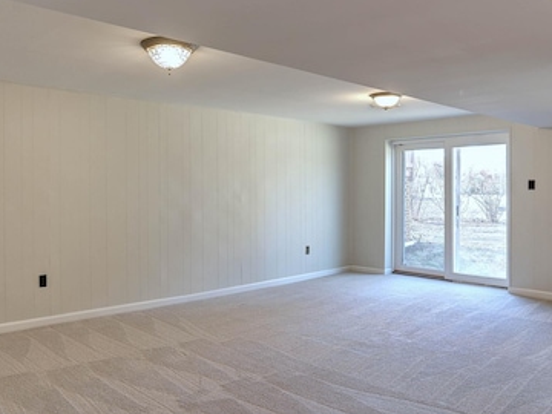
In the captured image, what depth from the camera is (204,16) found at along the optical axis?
2061 mm

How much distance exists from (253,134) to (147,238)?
2.07m

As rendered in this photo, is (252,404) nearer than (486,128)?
Yes

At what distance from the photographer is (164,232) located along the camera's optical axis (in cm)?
565

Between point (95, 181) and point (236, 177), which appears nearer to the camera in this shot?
point (95, 181)

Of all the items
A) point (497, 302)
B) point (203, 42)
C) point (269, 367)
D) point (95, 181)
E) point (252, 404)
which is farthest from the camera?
point (497, 302)

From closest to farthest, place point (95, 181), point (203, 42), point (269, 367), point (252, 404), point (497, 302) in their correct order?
1. point (203, 42)
2. point (252, 404)
3. point (269, 367)
4. point (95, 181)
5. point (497, 302)

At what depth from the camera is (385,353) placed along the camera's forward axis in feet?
13.4

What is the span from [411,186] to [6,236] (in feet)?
18.6

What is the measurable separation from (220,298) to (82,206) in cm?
202

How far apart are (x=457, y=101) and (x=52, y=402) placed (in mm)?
3786

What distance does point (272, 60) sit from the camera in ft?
9.32

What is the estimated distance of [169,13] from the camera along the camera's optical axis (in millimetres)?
2012

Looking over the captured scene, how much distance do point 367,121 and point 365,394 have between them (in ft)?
16.3

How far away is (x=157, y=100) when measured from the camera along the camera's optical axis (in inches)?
214

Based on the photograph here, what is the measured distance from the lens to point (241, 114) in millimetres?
6451

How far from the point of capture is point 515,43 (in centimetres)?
262

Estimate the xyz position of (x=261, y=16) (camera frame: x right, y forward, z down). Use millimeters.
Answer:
(-66, 2093, -804)

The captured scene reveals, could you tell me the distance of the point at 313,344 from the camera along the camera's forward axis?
168 inches

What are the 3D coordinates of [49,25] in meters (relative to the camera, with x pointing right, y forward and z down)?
(-1.37, 2.90, -1.10)

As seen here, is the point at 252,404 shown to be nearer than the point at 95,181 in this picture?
Yes

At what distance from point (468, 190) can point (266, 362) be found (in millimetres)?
4546

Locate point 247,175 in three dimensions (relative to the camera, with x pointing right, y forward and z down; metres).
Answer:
(-0.39, 6.57, -0.42)
